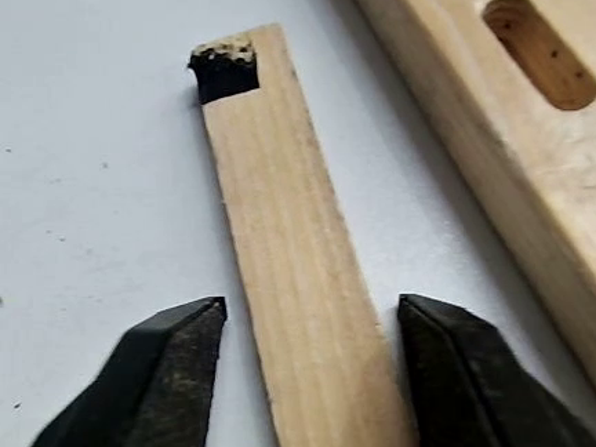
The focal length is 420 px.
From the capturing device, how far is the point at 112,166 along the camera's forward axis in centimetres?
12.2

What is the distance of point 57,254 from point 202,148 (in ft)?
0.160

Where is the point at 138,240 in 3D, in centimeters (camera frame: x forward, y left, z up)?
(11.0, 4.2, -0.5)

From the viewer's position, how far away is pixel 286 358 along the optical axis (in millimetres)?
87

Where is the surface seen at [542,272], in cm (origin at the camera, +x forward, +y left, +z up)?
(8.8, -5.2, -1.0)

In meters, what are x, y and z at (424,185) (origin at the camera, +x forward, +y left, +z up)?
(0.110, -0.033, 0.009)

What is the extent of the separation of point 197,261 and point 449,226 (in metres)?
0.064

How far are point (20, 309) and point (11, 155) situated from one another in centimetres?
5.1

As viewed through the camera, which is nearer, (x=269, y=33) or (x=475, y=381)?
(x=475, y=381)

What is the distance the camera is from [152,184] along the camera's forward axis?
11.7cm

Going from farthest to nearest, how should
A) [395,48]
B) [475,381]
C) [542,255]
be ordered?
[395,48] → [542,255] → [475,381]

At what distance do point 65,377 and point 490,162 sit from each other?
0.360 feet

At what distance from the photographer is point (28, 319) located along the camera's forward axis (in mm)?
104

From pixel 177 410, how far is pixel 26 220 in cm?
8.1

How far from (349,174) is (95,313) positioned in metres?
0.074

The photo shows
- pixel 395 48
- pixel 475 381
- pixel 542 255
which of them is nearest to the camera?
pixel 475 381

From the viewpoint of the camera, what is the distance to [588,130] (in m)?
0.087

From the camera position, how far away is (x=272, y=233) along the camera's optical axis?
10.1 centimetres

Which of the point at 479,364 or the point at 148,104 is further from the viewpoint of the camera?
the point at 148,104

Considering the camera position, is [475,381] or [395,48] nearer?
[475,381]

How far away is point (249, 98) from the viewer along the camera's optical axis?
0.389 feet

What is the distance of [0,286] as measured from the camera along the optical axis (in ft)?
0.358

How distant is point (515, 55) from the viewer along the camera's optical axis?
0.367 ft
